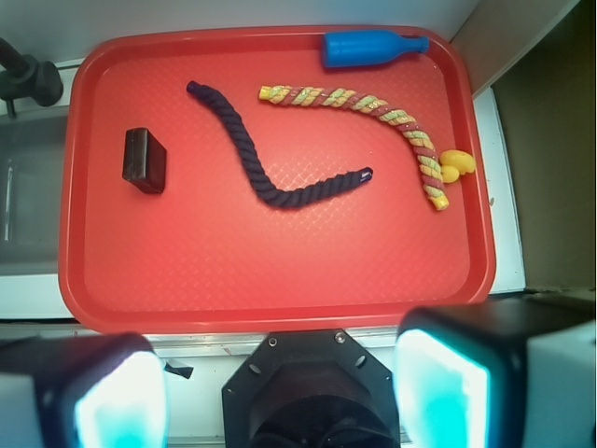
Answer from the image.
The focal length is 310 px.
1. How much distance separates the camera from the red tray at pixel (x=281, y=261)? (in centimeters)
30 centimeters
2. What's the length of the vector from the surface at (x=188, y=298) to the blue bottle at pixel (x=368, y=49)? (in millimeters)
305 millimeters
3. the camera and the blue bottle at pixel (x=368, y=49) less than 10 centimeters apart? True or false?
False
